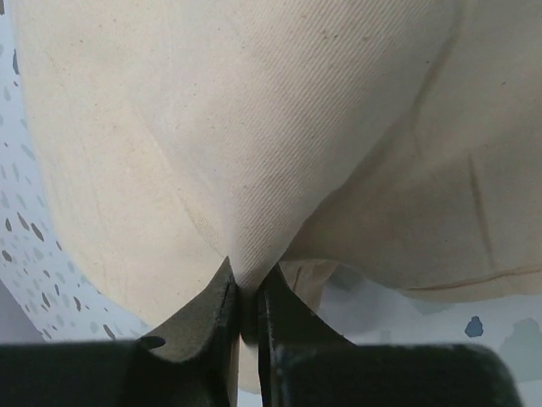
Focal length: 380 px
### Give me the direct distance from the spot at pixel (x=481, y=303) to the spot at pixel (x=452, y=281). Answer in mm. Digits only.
19

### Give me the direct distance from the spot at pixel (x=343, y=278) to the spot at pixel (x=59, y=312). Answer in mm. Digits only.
362

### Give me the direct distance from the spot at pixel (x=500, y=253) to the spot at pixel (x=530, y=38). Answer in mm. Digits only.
73

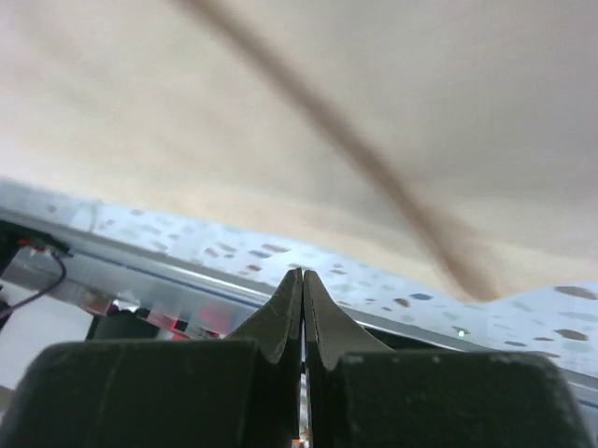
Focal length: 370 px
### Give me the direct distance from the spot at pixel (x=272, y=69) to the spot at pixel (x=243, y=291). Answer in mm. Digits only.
333

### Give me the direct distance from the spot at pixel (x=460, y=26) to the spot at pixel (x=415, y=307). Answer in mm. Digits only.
233

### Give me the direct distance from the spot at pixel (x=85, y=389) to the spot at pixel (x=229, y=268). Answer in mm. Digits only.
322

